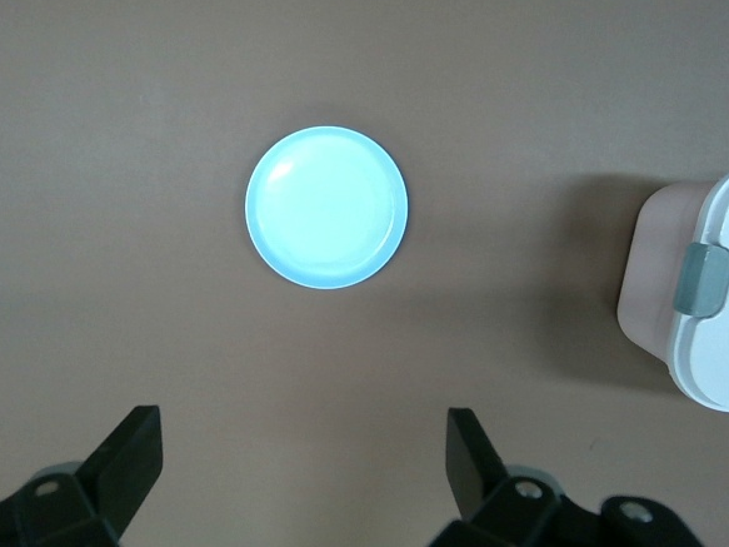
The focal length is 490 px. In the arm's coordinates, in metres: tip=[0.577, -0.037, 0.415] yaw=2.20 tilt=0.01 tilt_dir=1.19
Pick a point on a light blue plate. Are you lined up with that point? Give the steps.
Light blue plate: at (326, 208)
Where the gripper would land: (323, 269)
Error right in the picture ≈ 0.007 m
Error up in the picture ≈ 0.072 m
Picture right, in the arm's axes = (cos(yaw), sin(yaw)) = (cos(2.20), sin(2.20)) = (-0.589, 0.808)
Picture up, in the arm's axes = (-sin(yaw), cos(yaw)) = (-0.808, -0.589)
Move = error right × picture right + error up × picture up = 0.007 × (-0.589, 0.808) + 0.072 × (-0.808, -0.589) = (-0.062, -0.037) m
New position = tip + move = (0.577, -0.037) + (-0.062, -0.037) = (0.515, -0.074) m
Length of the move = √((-0.062)² + (-0.037)²) = 0.072 m
Lined up (within 0.02 m)? 0.072 ≥ 0.02, so no
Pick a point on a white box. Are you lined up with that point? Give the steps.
White box: at (697, 322)
Where the gripper would land: (323, 269)
Error right in the picture ≈ 0.341 m
Error up in the picture ≈ -0.037 m
Picture right, in the arm's axes = (cos(yaw), sin(yaw)) = (cos(2.20), sin(2.20)) = (-0.589, 0.808)
Picture up, in the arm's axes = (-sin(yaw), cos(yaw)) = (-0.808, -0.589)
Move = error right × picture right + error up × picture up = 0.341 × (-0.589, 0.808) + (-0.037) × (-0.808, -0.589) = (-0.171, 0.297) m
New position = tip + move = (0.577, -0.037) + (-0.171, 0.297) = (0.406, 0.260) m
Length of the move = √((-0.171)² + 0.297²) = 0.343 m
Lined up (within 0.02 m)? 0.343 ≥ 0.02, so no
